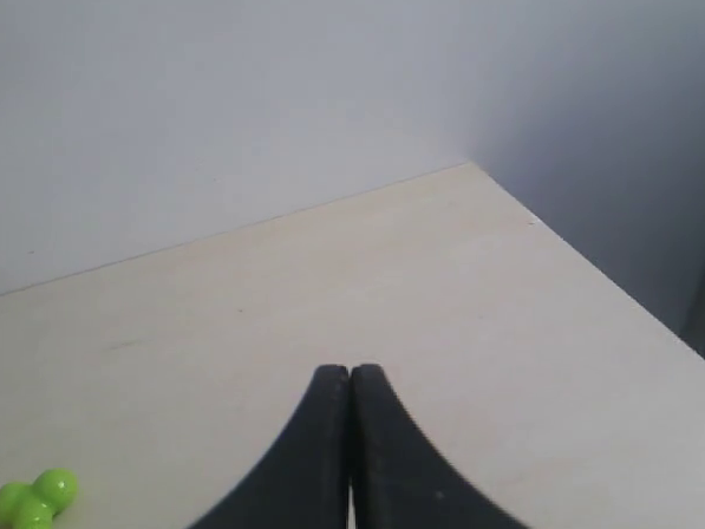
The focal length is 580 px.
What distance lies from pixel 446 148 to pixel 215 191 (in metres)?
0.296

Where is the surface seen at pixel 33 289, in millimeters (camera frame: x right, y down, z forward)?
(-351, 28, 642)

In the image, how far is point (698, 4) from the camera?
0.744 m

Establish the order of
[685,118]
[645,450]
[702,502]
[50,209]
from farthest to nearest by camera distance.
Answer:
1. [685,118]
2. [50,209]
3. [645,450]
4. [702,502]

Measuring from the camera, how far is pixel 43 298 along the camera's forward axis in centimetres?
63.1

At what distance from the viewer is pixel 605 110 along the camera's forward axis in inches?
31.60

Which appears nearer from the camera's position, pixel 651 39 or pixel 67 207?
pixel 67 207

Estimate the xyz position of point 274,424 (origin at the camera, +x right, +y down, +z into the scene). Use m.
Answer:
(-0.064, 0.132, 0.486)

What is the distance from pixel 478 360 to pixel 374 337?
0.097 metres

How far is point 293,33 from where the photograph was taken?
57.5 centimetres

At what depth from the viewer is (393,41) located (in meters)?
0.621

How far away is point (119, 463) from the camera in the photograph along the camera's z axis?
47.0 cm

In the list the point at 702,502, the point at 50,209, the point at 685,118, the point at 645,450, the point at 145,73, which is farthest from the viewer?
the point at 685,118

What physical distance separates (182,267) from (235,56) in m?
0.238

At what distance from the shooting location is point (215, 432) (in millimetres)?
485

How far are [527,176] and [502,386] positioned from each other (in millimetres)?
421

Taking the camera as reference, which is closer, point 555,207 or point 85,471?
point 85,471

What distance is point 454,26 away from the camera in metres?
0.636

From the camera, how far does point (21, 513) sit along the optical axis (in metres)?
0.415

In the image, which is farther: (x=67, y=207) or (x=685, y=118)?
(x=685, y=118)

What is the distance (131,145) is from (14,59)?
12.5 centimetres

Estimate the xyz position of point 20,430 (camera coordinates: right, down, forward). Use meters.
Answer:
(-0.283, 0.141, 0.501)

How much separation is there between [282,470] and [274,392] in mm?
443
